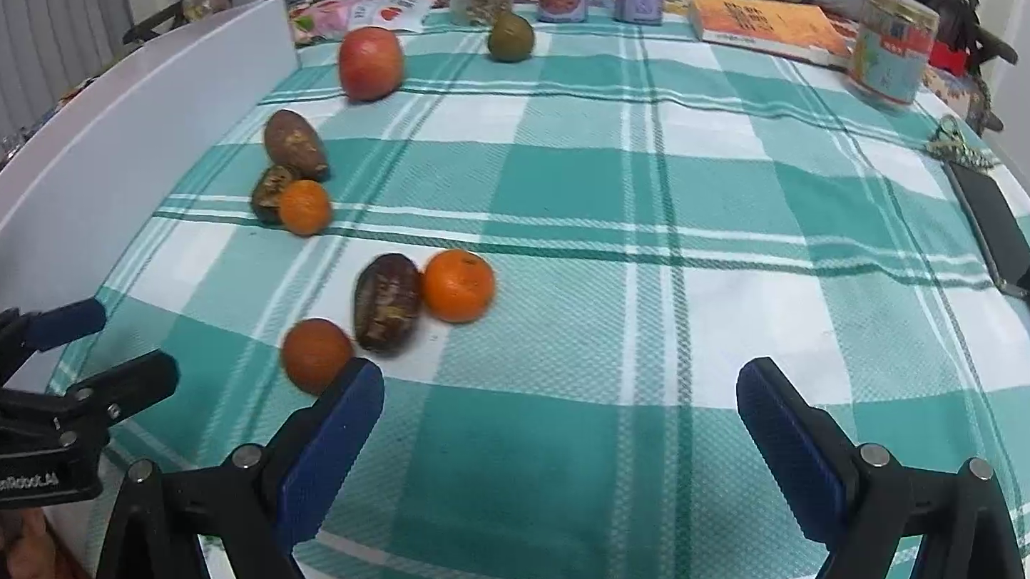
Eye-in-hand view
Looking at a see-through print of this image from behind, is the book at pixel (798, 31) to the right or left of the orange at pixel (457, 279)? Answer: left
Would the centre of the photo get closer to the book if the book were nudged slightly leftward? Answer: yes
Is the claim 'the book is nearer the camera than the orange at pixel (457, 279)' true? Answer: no
